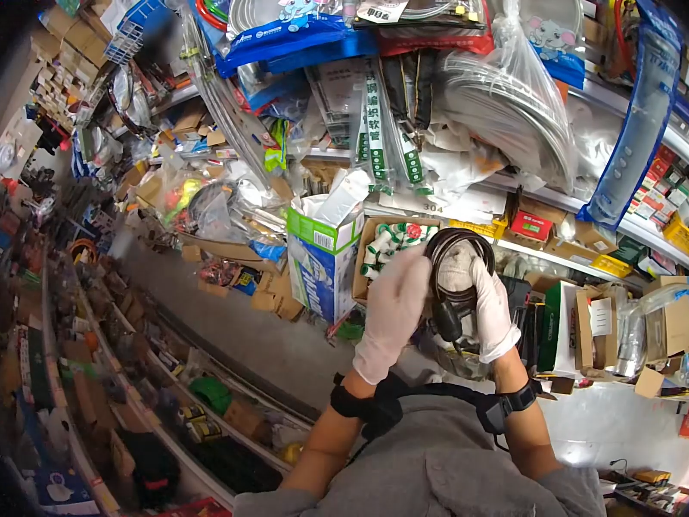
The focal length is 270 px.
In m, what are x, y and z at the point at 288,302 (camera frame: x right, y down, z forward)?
(-0.274, 0.215, 1.268)

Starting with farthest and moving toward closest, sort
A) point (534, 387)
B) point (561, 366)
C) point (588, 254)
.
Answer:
1. point (588, 254)
2. point (561, 366)
3. point (534, 387)

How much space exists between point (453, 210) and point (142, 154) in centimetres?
178.3

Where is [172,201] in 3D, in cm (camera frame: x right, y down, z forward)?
(-82.5, -27.6, 104.9)

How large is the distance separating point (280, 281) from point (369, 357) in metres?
1.01

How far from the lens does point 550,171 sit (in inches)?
12.86

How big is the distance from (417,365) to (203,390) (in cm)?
107.2

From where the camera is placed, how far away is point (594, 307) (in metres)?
0.56

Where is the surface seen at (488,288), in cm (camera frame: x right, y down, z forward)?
(16.9, 3.4, 27.7)

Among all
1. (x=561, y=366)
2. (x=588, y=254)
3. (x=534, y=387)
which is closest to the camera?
(x=534, y=387)

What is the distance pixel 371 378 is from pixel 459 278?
159mm

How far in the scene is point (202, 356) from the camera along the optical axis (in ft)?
4.15

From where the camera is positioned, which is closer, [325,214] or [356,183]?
[356,183]

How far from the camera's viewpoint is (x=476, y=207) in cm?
76.3

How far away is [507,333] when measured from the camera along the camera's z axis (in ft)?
0.88

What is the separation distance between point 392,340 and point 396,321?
2.2cm

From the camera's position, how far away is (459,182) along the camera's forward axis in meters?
0.58

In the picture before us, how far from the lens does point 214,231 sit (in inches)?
40.80

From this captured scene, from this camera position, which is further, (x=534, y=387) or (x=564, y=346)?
(x=564, y=346)

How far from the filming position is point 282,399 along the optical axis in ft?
4.19

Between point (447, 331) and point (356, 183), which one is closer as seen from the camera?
point (447, 331)

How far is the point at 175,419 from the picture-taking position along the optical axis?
72.3cm

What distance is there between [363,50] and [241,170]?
0.88 meters
